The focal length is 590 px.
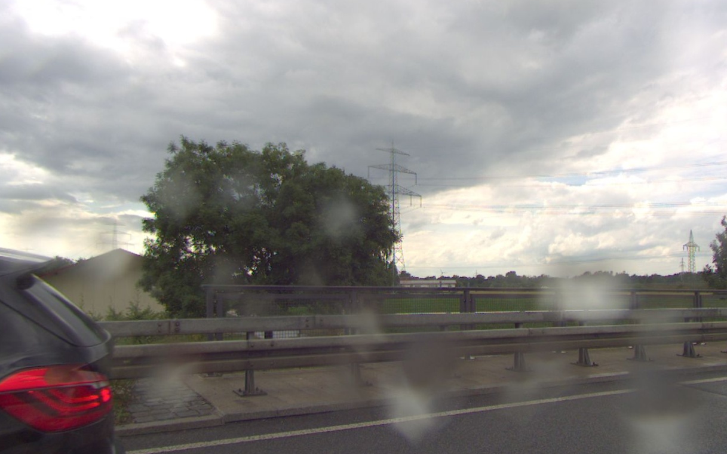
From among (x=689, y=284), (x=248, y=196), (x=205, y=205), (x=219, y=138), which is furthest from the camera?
(x=219, y=138)

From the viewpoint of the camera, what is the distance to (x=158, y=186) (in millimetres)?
28400

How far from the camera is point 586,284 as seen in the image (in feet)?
34.7

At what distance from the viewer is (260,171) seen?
2727 centimetres

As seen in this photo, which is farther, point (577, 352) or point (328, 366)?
point (577, 352)

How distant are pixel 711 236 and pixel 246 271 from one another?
3940cm

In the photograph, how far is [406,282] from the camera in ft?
28.5

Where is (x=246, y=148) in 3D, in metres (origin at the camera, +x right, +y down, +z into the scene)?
(-5.66, -3.63, 28.70)

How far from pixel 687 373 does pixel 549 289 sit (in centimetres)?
244

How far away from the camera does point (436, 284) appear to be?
29.3 feet

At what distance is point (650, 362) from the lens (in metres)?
8.84

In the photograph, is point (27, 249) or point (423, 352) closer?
point (27, 249)

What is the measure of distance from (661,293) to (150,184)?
79.1ft

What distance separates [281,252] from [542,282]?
16.8 meters

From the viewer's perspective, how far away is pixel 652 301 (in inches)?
455

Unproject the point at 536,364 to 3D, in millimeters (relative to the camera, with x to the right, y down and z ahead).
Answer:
(2521, 1919, 8452)

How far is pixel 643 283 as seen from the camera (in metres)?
11.2

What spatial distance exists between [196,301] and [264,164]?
85.0 ft

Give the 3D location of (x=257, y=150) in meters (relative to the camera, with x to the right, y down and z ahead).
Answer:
(-4.97, -3.42, 27.96)

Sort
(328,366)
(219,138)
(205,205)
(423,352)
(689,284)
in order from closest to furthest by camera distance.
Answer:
(423,352), (328,366), (689,284), (205,205), (219,138)

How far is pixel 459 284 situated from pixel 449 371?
1.86m

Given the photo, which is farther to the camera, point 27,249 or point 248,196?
point 248,196

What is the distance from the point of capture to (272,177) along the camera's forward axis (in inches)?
1166
